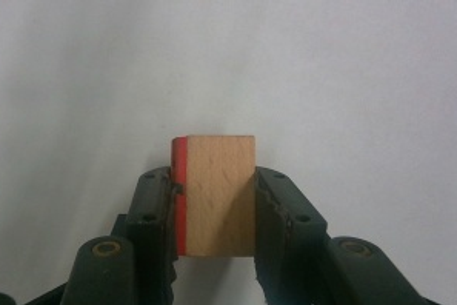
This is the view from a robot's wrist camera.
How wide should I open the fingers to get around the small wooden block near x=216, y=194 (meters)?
The estimated width of the small wooden block near x=216, y=194 is 0.020 m.
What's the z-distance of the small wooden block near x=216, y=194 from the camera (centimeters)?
Looking through the camera, the small wooden block near x=216, y=194 is about 8.6 cm away.
